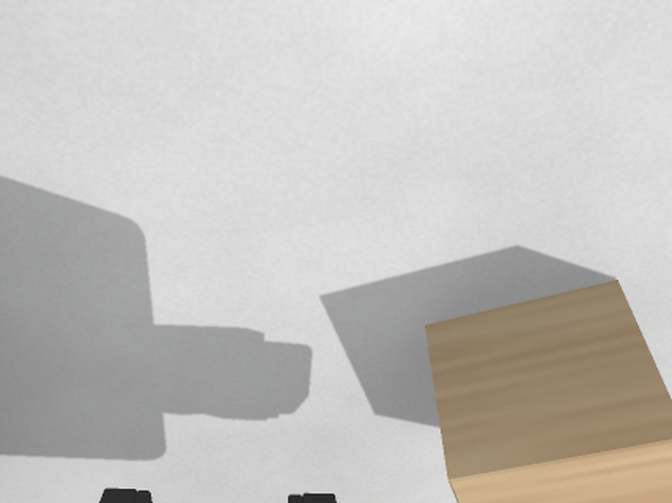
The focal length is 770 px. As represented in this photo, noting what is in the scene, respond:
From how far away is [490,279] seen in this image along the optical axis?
12.2 cm

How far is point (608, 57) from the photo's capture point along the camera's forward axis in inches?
3.89

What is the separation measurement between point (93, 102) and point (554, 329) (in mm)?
74

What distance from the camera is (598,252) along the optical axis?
119 millimetres

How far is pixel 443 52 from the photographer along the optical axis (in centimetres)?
9.8

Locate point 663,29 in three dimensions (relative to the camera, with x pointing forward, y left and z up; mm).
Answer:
(97, -39, 27)

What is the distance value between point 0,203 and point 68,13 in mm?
33

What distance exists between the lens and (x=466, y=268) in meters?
0.12

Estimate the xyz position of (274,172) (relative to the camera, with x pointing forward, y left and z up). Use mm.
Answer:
(108, 9, 11)

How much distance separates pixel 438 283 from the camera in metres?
0.12

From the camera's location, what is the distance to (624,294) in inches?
4.69

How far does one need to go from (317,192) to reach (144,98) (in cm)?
2.7

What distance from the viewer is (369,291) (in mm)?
123
